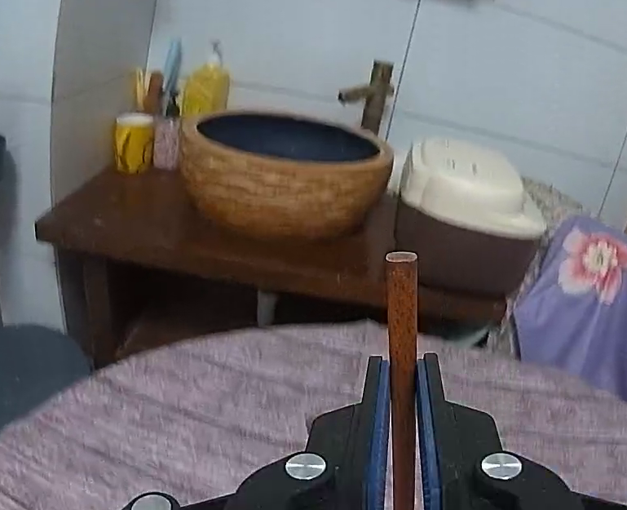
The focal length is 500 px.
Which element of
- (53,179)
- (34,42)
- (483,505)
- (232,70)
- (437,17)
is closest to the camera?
(483,505)

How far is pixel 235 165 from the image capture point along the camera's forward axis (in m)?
0.724

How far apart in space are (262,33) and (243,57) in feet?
0.222

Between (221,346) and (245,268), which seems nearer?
(221,346)

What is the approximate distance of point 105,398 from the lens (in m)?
0.449

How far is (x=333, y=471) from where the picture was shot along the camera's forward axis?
0.259 feet

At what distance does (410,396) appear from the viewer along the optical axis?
119 millimetres

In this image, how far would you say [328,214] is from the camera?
0.777 meters

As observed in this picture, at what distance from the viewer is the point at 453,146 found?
0.816 m

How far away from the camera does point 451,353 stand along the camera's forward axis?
1.944 feet

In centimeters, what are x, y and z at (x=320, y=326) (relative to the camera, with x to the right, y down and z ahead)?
(0.7, 8.8, 61.3)

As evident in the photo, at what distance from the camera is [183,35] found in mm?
1043

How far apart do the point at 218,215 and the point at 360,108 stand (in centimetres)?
46.8

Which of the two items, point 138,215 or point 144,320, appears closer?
point 138,215

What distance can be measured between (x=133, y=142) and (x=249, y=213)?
38.7cm

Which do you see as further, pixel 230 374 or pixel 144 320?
pixel 144 320

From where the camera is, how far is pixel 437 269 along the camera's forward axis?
72.7cm

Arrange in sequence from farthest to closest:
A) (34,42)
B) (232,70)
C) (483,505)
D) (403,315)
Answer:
(232,70)
(34,42)
(403,315)
(483,505)

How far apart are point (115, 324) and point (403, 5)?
0.870 metres

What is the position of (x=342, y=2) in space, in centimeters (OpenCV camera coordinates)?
(4.5, -54.5, 98.8)

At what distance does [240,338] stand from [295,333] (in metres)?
0.068

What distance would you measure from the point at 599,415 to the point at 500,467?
54.3 centimetres

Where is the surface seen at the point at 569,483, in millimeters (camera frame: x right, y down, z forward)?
(244, 231, 412)
